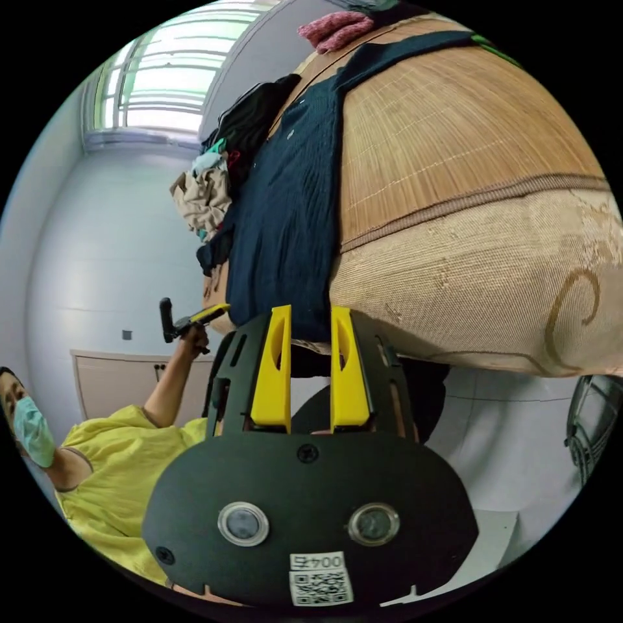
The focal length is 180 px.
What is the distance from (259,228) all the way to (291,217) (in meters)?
0.192

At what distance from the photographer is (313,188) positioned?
0.948 ft

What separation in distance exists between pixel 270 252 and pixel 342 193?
0.730ft

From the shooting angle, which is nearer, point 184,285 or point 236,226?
point 236,226

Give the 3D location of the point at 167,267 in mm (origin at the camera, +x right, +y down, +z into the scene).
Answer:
(-2138, -714, 2186)

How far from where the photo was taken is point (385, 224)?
174 mm

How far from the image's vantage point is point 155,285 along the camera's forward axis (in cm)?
208.9

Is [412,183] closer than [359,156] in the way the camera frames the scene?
Yes

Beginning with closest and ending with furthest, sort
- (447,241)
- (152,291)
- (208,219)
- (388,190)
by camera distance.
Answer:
(447,241)
(388,190)
(208,219)
(152,291)

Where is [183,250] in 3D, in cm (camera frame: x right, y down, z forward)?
(-195.2, -99.9, 232.1)

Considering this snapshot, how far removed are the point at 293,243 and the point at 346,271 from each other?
0.154m

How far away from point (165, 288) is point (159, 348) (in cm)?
91.9

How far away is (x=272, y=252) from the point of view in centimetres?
39.5

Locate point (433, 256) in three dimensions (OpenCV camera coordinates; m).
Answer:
(0.112, -0.052, 0.134)

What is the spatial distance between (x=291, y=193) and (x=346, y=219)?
226mm

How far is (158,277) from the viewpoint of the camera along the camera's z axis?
6.901 ft

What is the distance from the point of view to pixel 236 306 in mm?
610

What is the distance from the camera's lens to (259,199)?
22.29 inches

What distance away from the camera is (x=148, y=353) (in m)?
2.040

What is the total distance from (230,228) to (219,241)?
15.5 cm

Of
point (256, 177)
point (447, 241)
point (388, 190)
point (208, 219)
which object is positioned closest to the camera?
point (447, 241)

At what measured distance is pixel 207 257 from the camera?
1214 millimetres
